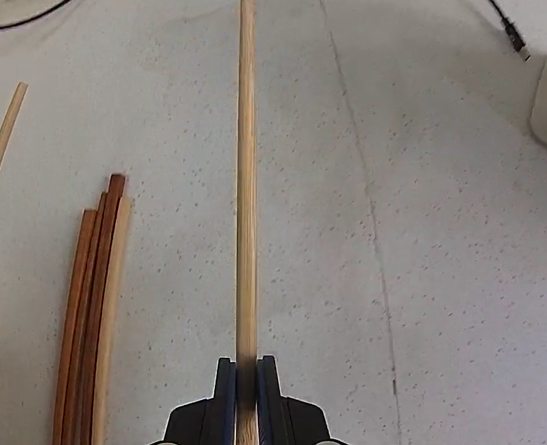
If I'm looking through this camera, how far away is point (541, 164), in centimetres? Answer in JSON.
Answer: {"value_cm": 20.8}
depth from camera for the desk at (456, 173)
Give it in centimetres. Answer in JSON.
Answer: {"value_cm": 21.2}
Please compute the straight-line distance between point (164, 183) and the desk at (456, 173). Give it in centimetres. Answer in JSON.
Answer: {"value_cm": 15.6}
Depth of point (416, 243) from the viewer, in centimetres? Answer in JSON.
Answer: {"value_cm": 20.4}
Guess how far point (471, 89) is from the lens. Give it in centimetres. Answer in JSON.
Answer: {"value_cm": 22.5}
